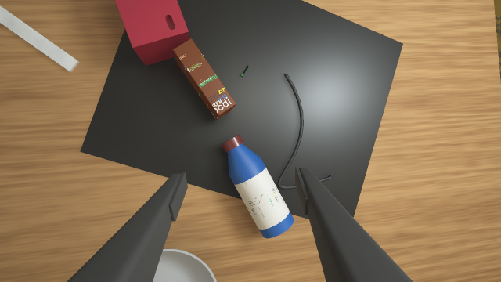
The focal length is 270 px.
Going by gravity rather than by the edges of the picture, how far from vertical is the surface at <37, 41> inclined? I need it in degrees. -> 90 deg
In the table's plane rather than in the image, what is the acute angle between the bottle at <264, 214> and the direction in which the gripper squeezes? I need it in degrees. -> 64 deg
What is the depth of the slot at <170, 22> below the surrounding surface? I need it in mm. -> 8 mm
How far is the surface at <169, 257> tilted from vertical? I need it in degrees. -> 53 deg
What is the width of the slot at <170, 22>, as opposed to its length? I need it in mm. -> 8 mm
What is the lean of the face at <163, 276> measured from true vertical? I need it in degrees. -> 90 deg
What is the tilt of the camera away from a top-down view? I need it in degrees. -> 9 deg
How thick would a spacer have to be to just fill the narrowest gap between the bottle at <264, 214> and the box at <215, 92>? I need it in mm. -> 35 mm
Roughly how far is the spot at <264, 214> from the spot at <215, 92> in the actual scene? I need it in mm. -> 178 mm
